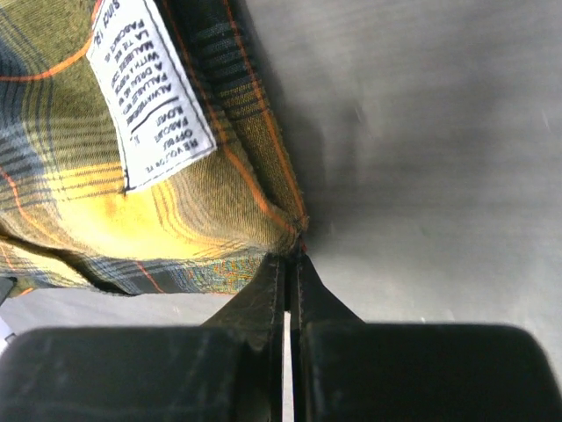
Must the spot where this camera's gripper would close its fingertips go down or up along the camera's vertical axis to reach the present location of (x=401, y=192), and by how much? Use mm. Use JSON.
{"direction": "up", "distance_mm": 26}

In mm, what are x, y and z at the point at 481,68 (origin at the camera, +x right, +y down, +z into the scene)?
(50, -35, 92)

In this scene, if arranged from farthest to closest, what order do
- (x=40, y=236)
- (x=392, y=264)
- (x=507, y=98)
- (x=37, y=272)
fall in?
(x=37, y=272) > (x=40, y=236) > (x=392, y=264) > (x=507, y=98)

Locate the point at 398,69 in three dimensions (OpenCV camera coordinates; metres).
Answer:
(0.032, -0.039, 0.103)

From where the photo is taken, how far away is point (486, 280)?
0.122 m

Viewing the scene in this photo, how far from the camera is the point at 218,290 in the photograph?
6.85 inches

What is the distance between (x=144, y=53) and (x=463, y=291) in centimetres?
12.6

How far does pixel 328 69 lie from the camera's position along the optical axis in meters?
0.113

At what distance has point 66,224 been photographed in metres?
0.165

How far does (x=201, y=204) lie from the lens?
0.394 ft

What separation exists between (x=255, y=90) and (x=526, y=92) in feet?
0.251

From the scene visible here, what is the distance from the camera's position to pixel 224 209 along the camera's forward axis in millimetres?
120

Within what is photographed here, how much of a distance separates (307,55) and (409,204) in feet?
0.186

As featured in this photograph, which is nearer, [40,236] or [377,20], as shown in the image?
[377,20]

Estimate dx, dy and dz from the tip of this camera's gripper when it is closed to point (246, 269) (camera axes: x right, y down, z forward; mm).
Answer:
(-18, 4, 7)

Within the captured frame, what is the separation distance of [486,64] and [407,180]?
40mm

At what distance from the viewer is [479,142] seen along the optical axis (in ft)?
0.333

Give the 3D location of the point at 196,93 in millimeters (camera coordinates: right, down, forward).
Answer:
(-24, -33, 107)

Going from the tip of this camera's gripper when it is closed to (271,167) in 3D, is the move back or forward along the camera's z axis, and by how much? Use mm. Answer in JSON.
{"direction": "back", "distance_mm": 18}

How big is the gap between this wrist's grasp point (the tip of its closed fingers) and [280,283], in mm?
41

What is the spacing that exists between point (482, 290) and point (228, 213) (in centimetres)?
8.9

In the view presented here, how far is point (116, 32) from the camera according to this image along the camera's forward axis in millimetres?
111

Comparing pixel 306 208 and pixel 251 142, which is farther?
pixel 306 208

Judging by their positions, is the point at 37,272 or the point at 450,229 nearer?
the point at 450,229

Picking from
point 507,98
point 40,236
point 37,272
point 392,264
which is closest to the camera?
point 507,98

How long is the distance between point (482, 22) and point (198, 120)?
0.246 feet

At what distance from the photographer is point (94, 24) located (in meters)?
0.123
